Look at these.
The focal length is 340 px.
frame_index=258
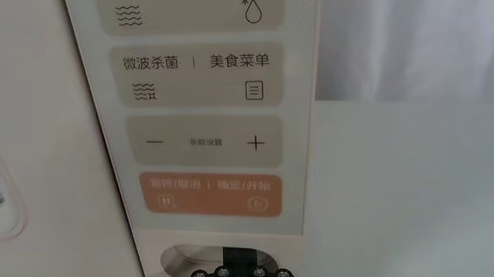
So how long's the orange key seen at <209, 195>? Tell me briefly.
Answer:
5.8 cm end to end.
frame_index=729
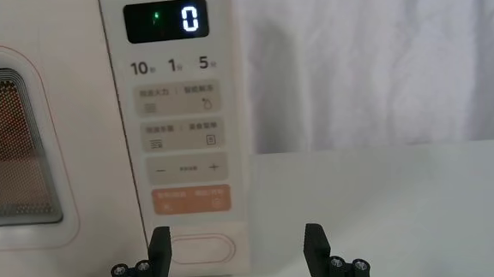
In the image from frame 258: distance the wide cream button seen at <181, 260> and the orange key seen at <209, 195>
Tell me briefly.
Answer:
Around 5.0 cm, point to point.
